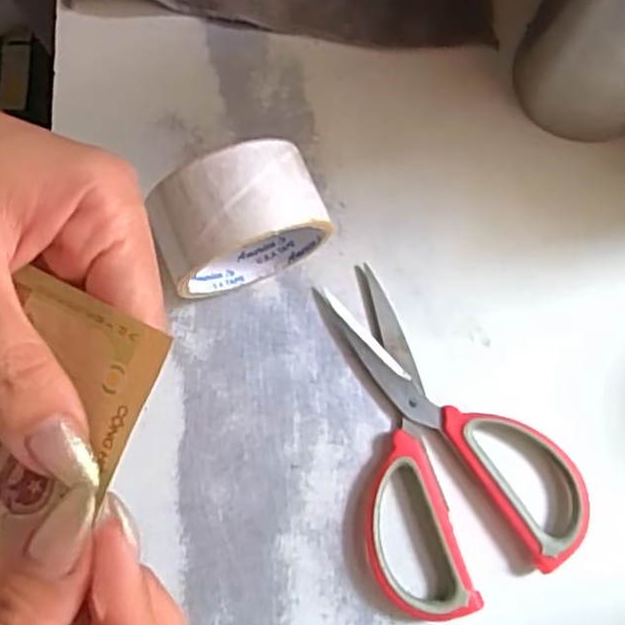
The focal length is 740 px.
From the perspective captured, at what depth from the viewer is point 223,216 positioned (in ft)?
1.123

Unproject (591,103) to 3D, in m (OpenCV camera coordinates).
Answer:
(0.149, -0.112, 0.392)

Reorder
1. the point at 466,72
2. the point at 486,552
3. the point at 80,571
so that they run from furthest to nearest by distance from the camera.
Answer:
the point at 466,72
the point at 486,552
the point at 80,571

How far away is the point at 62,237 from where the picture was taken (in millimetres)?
180

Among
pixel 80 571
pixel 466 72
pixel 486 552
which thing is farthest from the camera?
pixel 466 72

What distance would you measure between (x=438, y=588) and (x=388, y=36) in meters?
0.318

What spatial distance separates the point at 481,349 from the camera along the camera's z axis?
0.419 metres

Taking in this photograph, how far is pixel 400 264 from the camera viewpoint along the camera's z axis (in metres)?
0.428

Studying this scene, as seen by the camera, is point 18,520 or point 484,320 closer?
point 18,520

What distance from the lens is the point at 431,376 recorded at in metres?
0.417

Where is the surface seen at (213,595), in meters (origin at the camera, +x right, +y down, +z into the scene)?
(-0.052, 0.148, 0.397)

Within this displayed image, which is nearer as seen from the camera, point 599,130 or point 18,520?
point 18,520

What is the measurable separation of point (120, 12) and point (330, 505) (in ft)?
1.050

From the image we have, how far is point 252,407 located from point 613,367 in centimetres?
20.3

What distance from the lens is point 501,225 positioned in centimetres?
43.5

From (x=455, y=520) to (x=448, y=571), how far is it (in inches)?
1.05

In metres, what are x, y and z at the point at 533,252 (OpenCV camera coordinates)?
(0.129, -0.036, 0.432)

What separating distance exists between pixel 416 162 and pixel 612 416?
0.593ft

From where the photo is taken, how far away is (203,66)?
44.3cm

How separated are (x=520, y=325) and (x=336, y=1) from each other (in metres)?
0.226

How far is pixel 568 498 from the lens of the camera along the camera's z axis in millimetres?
399

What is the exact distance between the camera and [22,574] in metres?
0.164

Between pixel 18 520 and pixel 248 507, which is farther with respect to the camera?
pixel 248 507
